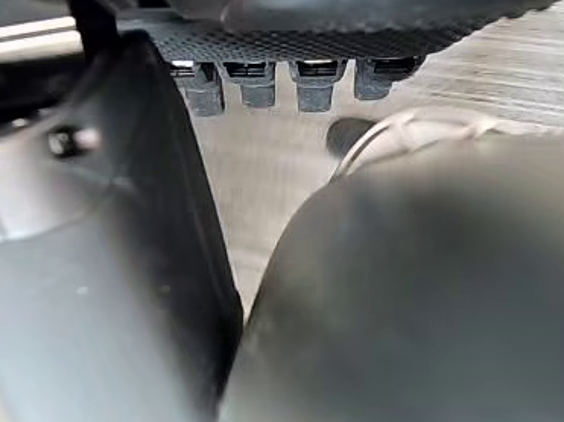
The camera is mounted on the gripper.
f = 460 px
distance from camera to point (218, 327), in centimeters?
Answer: The distance from the camera to point (218, 327) is 7 centimeters.
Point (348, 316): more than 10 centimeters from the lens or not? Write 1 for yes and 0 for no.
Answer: 0
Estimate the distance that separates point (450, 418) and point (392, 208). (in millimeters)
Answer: As the crow flies, point (450, 418) to point (392, 208) is 44 millimeters.
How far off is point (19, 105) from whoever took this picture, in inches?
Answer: Point (19, 105) sits 2 inches from the camera.
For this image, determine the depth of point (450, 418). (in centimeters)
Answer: Point (450, 418) appears at a camera distance of 6 centimeters.
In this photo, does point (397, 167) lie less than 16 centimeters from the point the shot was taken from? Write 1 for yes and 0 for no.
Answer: 1
